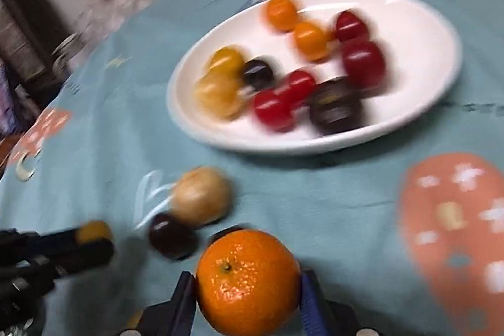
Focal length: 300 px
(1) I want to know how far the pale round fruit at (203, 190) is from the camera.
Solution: around 18.9 cm
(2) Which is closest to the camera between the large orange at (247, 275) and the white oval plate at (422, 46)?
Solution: the large orange
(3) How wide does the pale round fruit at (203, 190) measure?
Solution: around 3.9 cm
